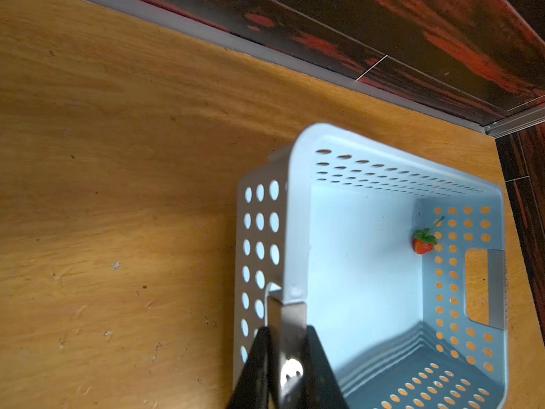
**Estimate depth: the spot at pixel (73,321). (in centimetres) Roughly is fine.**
15 centimetres

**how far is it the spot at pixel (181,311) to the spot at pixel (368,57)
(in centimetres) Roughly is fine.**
37 centimetres

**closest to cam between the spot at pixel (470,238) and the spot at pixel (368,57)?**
the spot at pixel (470,238)

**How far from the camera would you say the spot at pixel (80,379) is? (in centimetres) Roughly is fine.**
15 centimetres

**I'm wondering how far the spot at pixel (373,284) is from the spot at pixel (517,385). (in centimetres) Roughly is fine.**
47 centimetres

